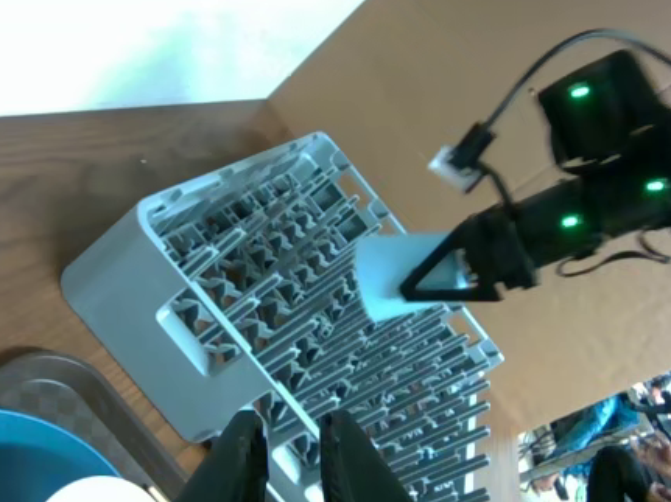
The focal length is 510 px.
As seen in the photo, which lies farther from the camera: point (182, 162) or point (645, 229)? Point (182, 162).
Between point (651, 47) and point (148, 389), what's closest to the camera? Point (148, 389).
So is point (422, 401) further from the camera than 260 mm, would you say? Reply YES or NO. YES.
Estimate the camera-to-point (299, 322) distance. 515 mm.
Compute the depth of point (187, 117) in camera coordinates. 696 mm.
